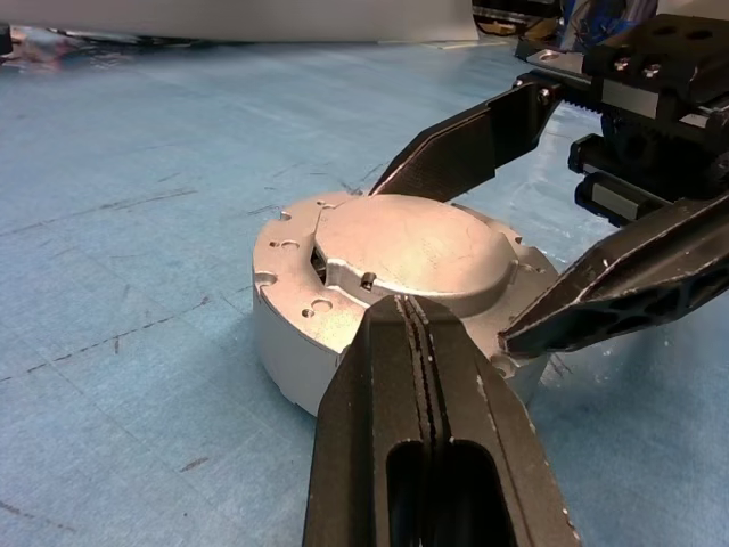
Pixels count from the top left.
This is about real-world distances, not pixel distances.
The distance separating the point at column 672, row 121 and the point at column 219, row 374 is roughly 14.8 centimeters.
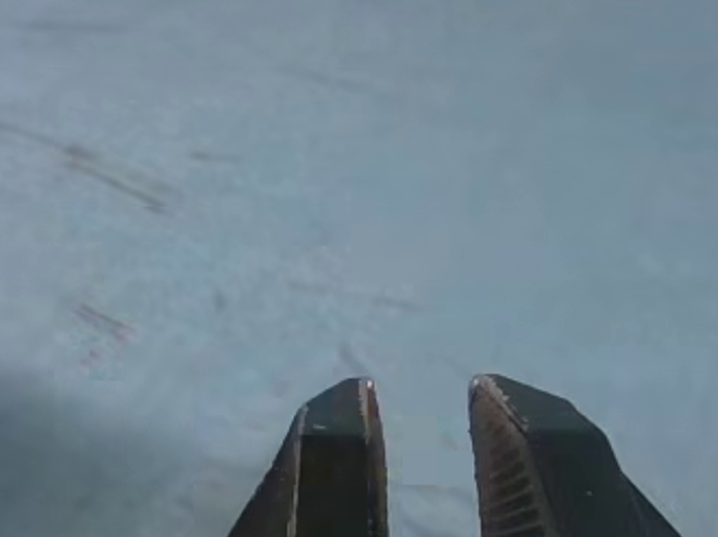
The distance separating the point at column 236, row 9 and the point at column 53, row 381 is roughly 17.2 centimeters.
